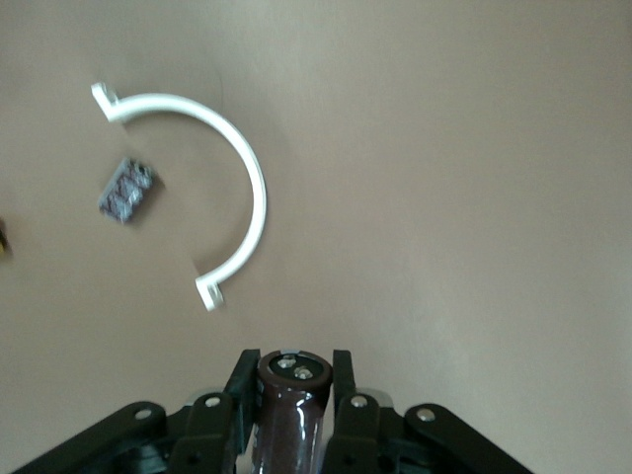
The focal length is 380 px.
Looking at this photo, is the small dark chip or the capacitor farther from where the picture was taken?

The small dark chip is the more distant one.

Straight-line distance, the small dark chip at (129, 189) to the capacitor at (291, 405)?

About 246 millimeters, straight-line.

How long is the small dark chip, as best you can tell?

close to 50 millimeters

